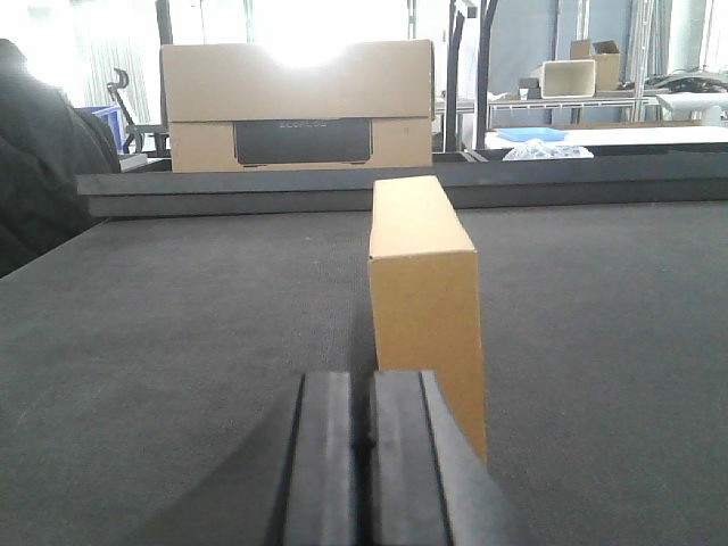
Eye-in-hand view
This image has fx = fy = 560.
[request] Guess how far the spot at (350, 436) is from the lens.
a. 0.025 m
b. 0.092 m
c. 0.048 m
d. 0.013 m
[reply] b
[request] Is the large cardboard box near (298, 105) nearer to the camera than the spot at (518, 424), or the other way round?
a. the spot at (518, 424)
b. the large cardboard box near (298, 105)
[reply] a
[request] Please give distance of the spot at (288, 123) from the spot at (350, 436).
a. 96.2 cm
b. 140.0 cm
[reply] a
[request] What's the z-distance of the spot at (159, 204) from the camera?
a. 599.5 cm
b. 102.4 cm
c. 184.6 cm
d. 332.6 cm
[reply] b
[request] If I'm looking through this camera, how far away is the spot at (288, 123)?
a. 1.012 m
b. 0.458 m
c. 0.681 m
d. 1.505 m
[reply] a
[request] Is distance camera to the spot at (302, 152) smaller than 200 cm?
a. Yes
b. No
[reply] a
